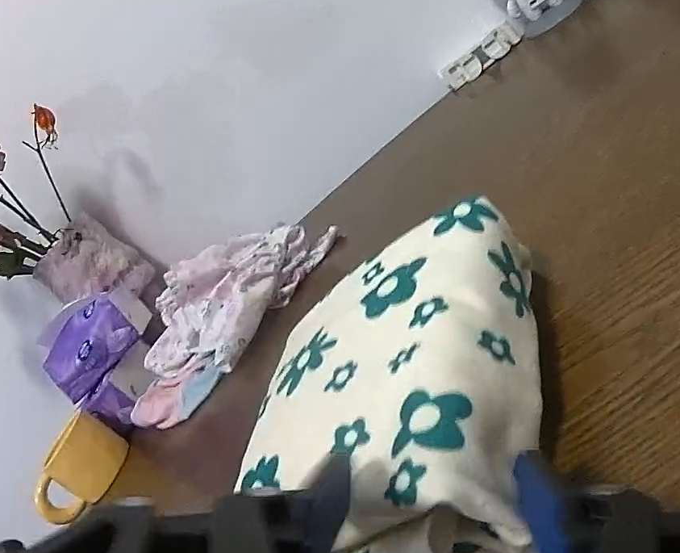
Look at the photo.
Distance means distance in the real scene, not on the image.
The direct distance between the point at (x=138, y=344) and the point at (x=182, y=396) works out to 22.0 centimetres.
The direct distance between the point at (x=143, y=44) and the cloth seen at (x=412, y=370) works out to 73.0 centimetres.
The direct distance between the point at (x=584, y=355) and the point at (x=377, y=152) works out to 60.2 centimetres.
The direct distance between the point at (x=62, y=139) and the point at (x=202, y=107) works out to 23.7 centimetres.
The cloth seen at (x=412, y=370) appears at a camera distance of 16.7 centimetres.
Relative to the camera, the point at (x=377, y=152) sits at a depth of 78.1 centimetres.
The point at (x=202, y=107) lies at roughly 78.1 centimetres from the camera.
